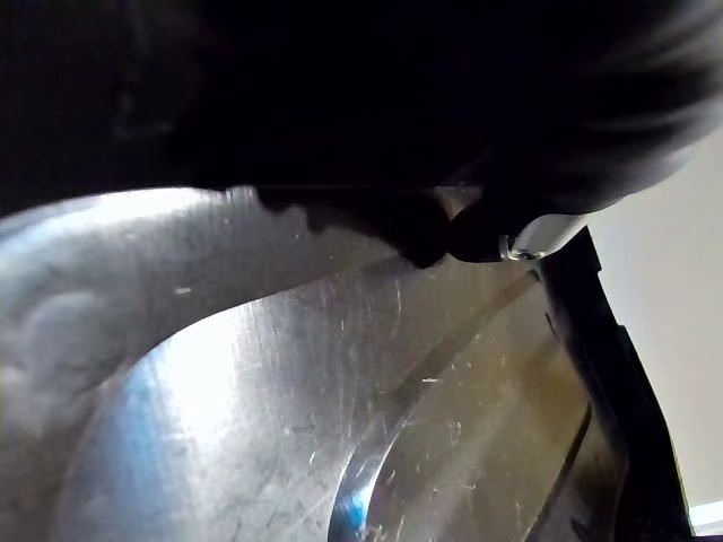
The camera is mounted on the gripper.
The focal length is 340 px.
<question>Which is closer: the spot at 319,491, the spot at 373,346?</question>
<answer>the spot at 319,491</answer>
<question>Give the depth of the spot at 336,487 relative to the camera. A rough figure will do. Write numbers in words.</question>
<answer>nine centimetres</answer>
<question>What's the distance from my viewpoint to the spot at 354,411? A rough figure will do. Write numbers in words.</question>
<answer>ten centimetres</answer>
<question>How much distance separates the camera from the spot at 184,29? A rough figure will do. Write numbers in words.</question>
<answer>seven centimetres</answer>
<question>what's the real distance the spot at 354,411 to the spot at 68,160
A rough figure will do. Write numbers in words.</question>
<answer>ten centimetres</answer>
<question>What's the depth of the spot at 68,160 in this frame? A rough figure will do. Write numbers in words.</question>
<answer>eight centimetres</answer>
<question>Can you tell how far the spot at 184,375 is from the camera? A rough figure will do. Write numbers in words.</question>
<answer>nine centimetres</answer>
